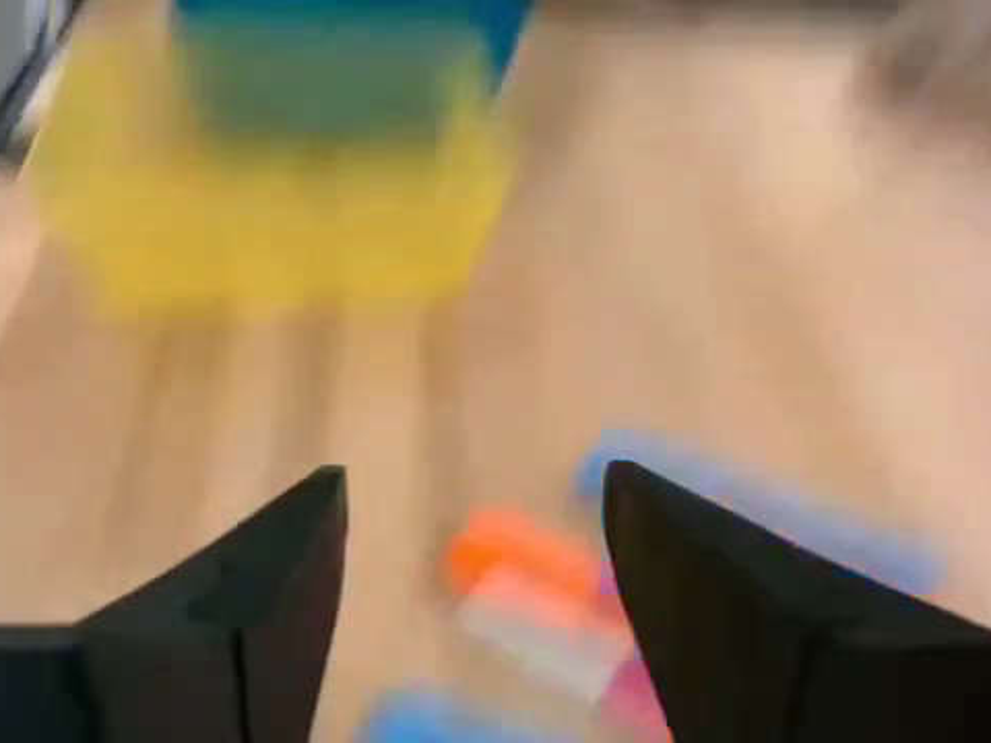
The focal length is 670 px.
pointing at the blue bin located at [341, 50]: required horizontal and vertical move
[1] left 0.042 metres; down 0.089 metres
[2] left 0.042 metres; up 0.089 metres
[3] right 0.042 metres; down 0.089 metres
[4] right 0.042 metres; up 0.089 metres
[2]
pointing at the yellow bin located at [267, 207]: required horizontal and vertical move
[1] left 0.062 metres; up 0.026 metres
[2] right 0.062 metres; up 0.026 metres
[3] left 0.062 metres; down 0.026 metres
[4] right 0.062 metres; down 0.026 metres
[1]
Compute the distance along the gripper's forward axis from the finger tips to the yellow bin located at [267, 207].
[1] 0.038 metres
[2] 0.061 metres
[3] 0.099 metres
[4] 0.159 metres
[4]
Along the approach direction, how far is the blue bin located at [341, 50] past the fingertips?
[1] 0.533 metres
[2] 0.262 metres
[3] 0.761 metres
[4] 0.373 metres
[2]
